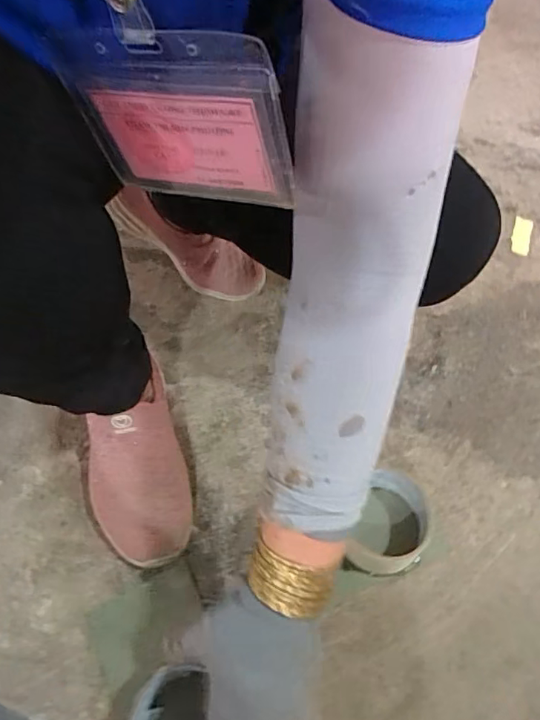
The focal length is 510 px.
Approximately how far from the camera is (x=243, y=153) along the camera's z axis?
0.739 feet

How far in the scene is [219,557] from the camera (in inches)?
19.00

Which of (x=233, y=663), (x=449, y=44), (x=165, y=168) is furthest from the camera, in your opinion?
(x=233, y=663)

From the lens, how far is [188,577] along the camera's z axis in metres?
0.473

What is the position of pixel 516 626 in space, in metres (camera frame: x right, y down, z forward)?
(0.213, 0.230, 0.444)

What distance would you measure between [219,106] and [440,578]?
1.431 feet

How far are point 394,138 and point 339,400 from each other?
134 millimetres

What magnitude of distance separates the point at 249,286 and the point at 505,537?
0.405 m

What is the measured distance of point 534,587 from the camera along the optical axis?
18.19 inches

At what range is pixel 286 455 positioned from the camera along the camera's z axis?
301 mm

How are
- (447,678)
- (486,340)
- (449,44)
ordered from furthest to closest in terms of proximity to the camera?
(486,340)
(447,678)
(449,44)

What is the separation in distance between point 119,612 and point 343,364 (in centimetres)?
33.3

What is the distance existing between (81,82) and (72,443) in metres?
0.419

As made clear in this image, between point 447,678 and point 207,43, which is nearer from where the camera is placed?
point 207,43

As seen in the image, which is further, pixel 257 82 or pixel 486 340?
pixel 486 340

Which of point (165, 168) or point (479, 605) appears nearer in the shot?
point (165, 168)

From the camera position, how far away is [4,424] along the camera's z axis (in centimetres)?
57.4

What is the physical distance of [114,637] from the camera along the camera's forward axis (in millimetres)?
445

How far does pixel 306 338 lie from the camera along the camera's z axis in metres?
0.287

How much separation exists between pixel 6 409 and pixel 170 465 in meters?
0.233

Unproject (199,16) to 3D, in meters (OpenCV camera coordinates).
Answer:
(-0.032, -0.156, 0.233)

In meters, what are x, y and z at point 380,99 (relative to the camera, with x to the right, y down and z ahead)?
(0.047, -0.111, 0.220)

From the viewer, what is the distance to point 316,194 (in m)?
0.253
